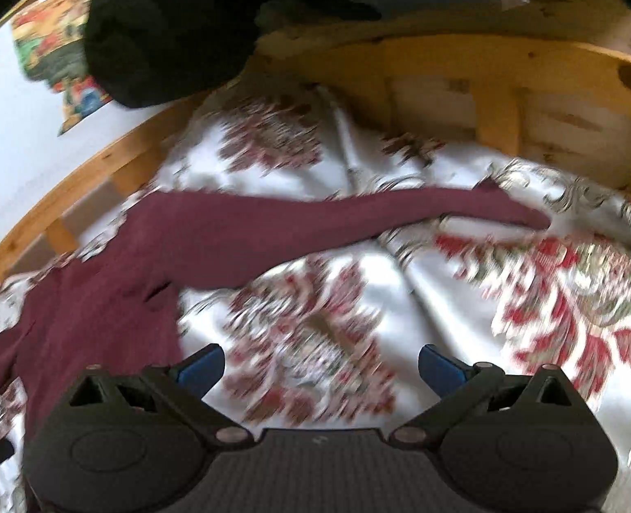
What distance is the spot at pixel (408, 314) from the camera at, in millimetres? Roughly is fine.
~187 mm
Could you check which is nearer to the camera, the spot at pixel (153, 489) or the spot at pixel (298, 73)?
the spot at pixel (153, 489)
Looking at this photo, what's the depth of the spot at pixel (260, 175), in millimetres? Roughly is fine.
~356 mm
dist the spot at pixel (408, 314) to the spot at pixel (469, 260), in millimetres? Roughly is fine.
~53 mm
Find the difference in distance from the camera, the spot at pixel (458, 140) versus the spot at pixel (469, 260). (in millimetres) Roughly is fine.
~130 mm
